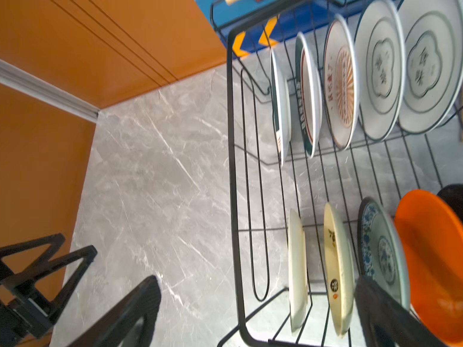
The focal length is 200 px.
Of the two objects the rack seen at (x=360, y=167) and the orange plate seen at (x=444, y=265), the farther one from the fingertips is the rack.
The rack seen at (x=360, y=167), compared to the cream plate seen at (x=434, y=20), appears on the left side in the image.
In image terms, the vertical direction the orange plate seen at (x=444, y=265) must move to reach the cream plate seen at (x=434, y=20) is up.
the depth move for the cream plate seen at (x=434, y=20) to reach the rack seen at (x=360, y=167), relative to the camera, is farther
